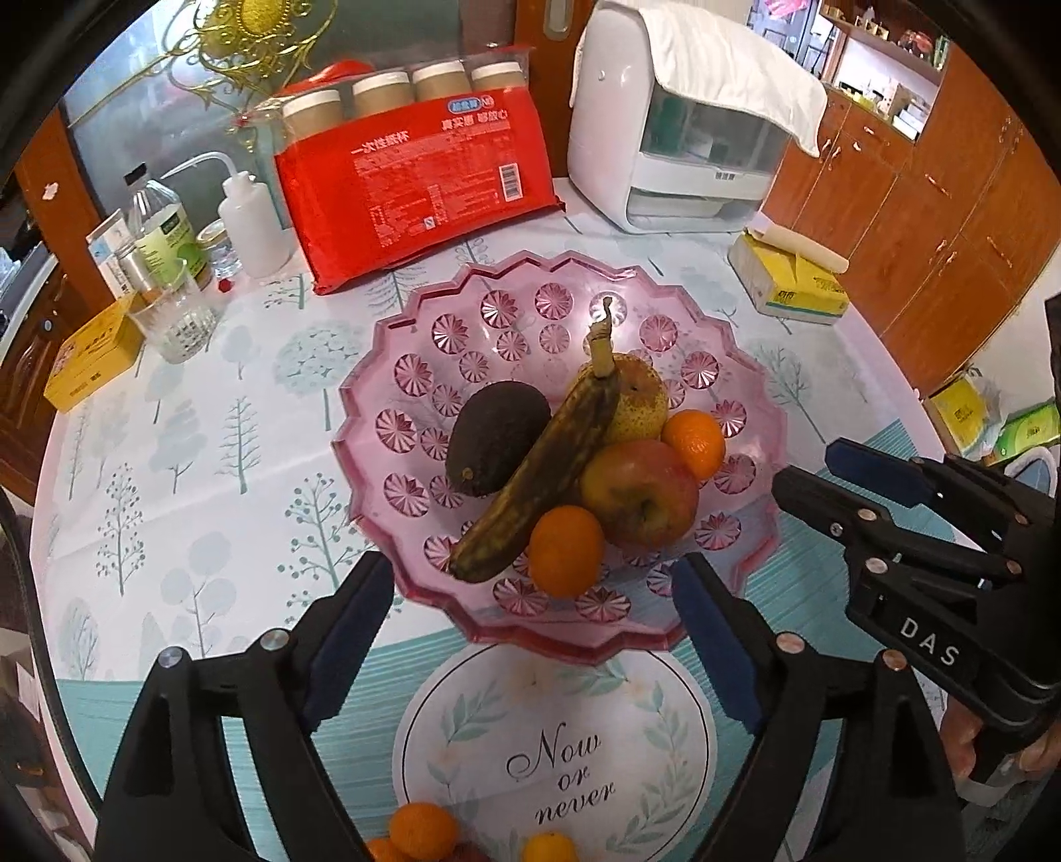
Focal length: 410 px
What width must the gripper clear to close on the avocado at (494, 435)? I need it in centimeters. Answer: Approx. 4.8 centimeters.
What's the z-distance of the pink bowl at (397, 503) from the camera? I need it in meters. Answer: Approx. 0.210 meters.
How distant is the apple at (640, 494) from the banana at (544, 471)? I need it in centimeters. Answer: Approx. 5.2 centimeters.
